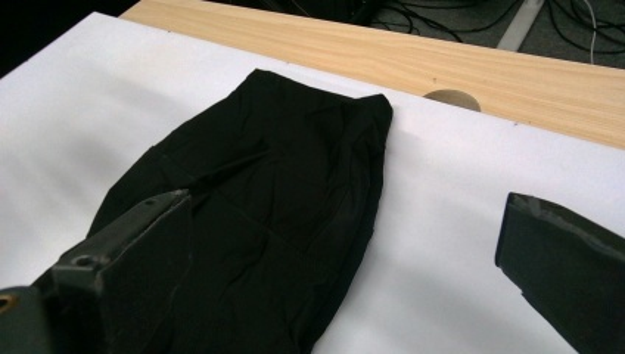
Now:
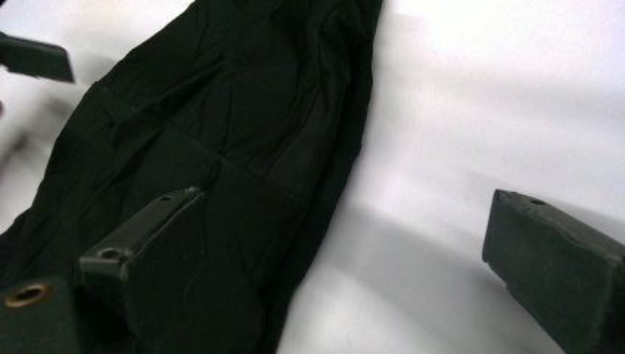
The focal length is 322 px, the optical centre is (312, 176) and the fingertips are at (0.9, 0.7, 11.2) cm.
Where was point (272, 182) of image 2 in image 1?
[311, 256]
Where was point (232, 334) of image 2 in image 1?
out of view
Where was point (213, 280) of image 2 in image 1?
[254, 326]
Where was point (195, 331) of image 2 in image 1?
out of view
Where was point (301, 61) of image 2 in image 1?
[334, 163]
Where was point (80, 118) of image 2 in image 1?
[136, 176]
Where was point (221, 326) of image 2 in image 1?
out of view
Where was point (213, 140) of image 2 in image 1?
[257, 213]
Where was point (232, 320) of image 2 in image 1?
out of view
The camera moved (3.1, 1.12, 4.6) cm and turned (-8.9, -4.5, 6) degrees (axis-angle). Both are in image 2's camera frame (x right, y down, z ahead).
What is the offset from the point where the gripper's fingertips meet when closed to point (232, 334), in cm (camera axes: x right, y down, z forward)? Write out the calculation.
Same point in image 1: out of view, so can't triangulate
Estimated depth ~ 10.2 cm
Right of the camera = (x - centre x) * depth / focal length = (232 - 312) * 10.2 / 322 = -2.5 cm
Down from the camera = (y - centre y) * depth / focal length = (334 - 176) * 10.2 / 322 = 5.0 cm
Offset = (right, down, depth) - fingertips = (-2.5, 5.0, 10.2) - (0.9, 0.7, 11.2) = (-3.4, 4.3, -1.0) cm
Would the fingertips close on that exact spot? no
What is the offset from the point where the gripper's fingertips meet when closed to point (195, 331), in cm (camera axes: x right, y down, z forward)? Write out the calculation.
Same point in image 1: out of view, so can't triangulate
Estimated depth ~ 10.7 cm
Right of the camera = (x - centre x) * depth / focal length = (195 - 312) * 10.7 / 322 = -3.9 cm
Down from the camera = (y - centre y) * depth / focal length = (331 - 176) * 10.7 / 322 = 5.2 cm
Offset = (right, down, depth) - fingertips = (-3.9, 5.2, 10.7) - (0.9, 0.7, 11.2) = (-4.8, 4.5, -0.5) cm
Would the fingertips close on that exact spot? no
